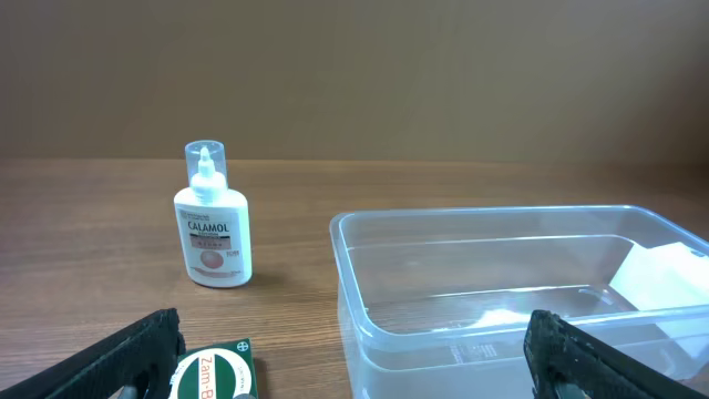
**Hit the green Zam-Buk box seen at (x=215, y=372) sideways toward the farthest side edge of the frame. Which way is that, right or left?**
Right

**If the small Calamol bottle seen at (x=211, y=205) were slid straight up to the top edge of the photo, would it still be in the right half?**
No

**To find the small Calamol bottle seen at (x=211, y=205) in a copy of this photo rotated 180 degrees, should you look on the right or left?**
Right

